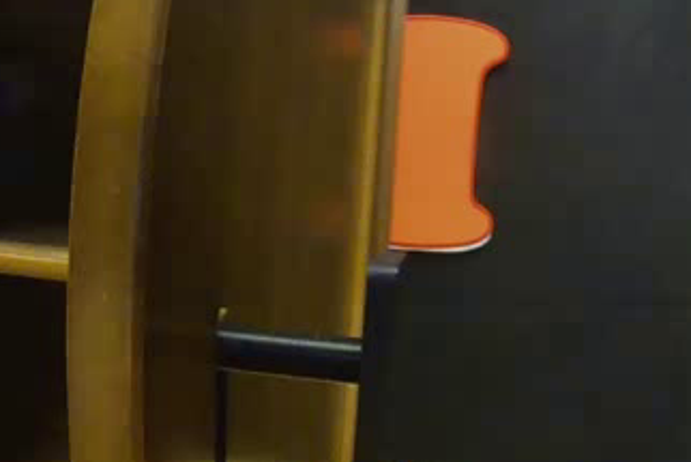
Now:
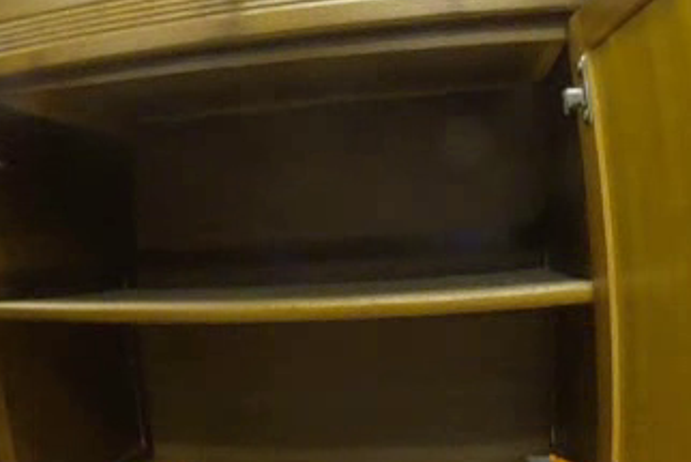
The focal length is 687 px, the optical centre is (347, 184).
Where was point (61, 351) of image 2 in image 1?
out of view
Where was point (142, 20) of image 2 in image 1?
out of view
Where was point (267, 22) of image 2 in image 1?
out of view
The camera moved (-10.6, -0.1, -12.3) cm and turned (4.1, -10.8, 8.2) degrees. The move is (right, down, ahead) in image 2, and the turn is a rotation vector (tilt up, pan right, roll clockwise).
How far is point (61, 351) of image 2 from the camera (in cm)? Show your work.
In image 1: out of view, so can't triangulate
Depth by eye ≈ 68.2 cm
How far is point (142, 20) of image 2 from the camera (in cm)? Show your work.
In image 1: out of view, so can't triangulate
Depth by eye ≈ 55.0 cm
